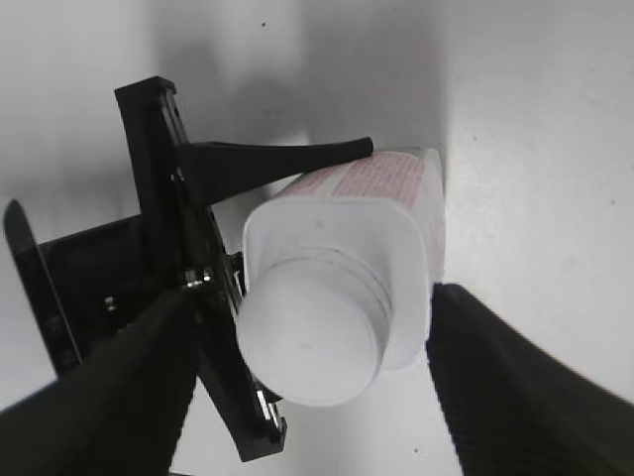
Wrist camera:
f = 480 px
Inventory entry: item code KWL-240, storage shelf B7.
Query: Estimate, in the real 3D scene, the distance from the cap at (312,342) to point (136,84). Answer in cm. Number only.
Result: 11.6
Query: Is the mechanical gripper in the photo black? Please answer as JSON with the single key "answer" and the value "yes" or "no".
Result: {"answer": "yes"}
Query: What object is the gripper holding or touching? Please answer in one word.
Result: Bottle
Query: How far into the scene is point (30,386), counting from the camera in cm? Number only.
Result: 11.2
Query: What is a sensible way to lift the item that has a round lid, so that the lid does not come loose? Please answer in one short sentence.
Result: Grip it firmly around its body rather than by its lid.
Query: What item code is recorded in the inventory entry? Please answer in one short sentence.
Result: The recorded item code is KWL-240.
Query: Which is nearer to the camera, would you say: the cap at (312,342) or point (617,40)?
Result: cap at (312,342)
